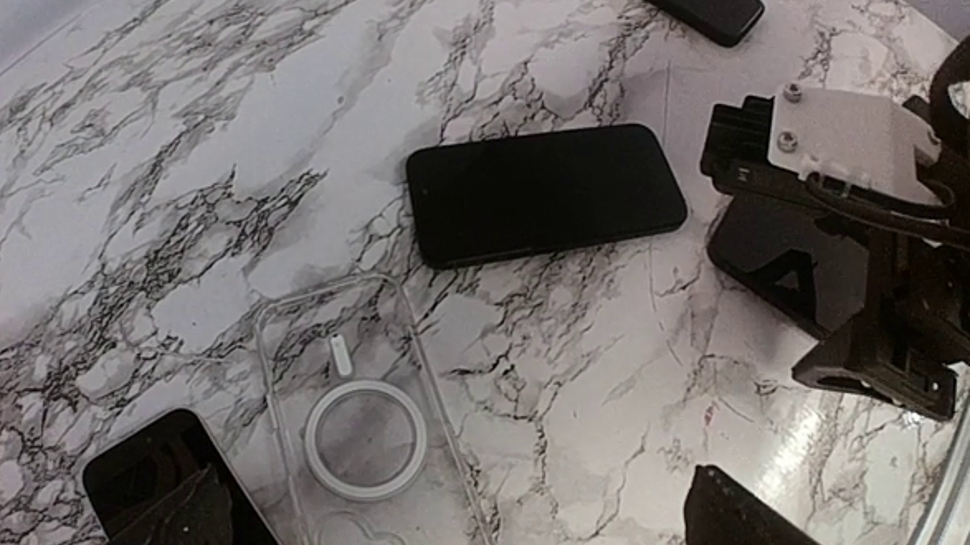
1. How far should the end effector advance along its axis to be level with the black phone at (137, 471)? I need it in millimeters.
80 mm.
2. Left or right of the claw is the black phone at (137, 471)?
Left.
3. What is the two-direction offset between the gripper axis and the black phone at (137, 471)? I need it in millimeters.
Left: 144 mm, down: 105 mm.
